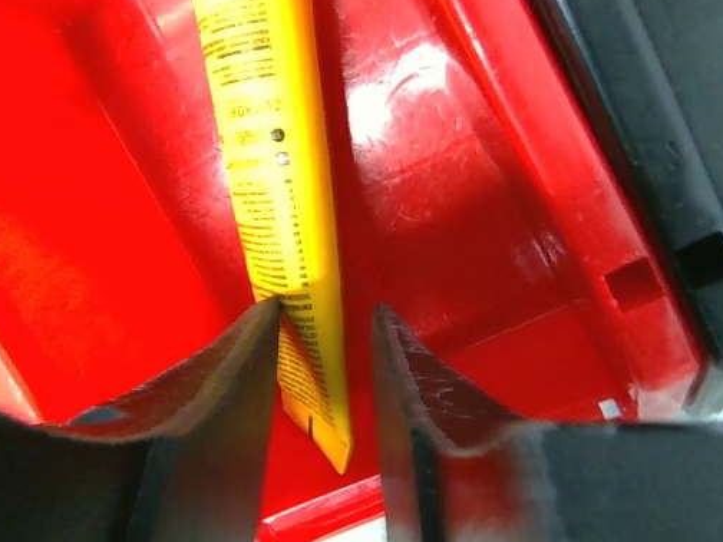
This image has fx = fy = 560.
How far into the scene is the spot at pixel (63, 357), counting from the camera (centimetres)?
11.6

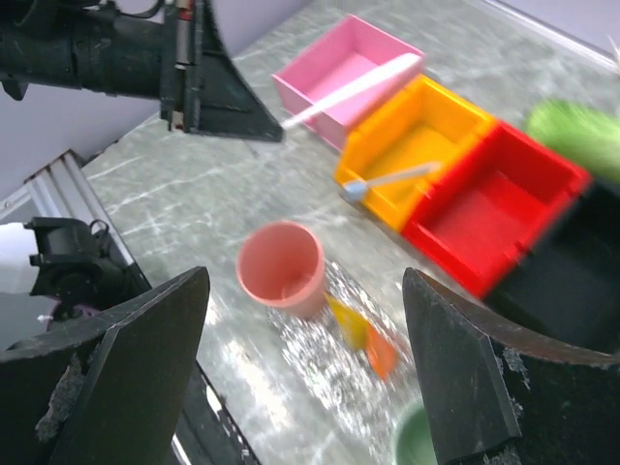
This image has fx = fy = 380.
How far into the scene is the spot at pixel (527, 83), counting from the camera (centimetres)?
57.2

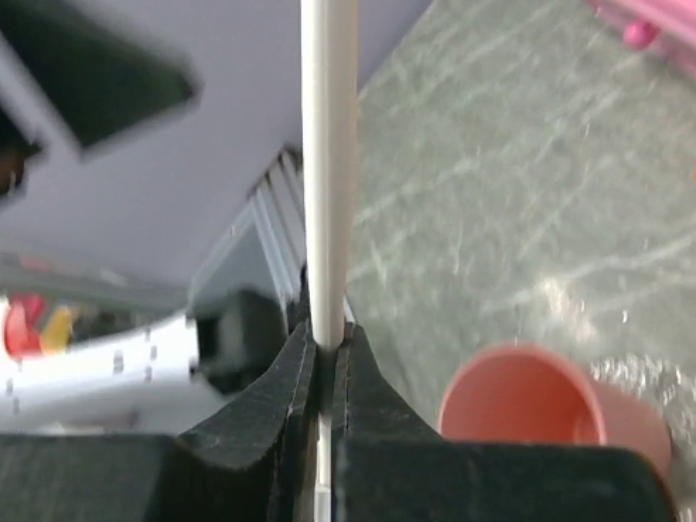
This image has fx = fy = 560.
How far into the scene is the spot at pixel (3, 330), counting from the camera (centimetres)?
239.3

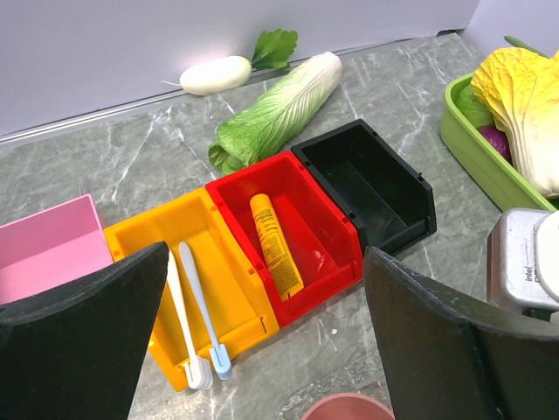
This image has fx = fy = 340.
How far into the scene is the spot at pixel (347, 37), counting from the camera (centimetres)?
69.6

